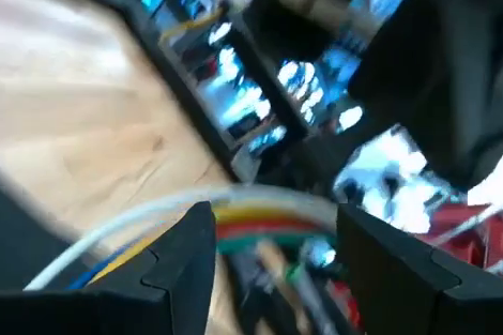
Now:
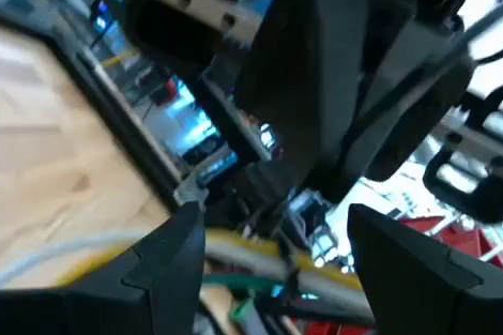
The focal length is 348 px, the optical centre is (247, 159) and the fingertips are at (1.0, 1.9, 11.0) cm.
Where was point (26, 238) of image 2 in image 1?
[125, 185]
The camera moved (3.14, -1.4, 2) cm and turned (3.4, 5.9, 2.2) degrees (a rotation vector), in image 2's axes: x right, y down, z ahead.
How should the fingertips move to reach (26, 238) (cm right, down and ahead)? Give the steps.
Same point in image 1: (125, 185)
Lens distortion: small
Corrected for the turn = (125, 185) rotated by (-3.4, -5.9, -2.2) degrees = (84, 213)
Shift in x = 84 - 26 = 58 px
Pixels from centre = 84 - 247 = -163 px
Depth = (focal length * move right - pixels from centre * move ahead) / shift = (348 * 3.14 - (-163) * 2) / 58 = (1092.72 - (-326)) / 58 = 1418.72 / 58 = 24.5 cm
Right of the camera ~ -15.8 cm
Down from the camera ~ 5.6 cm
Offset = (right, down, depth) - fingertips = (-15.8, 5.6, 24.5) - (1.0, 1.9, 11.0) = (-16.8, 3.7, 13.5) cm
Is that point where the fingertips would close? no
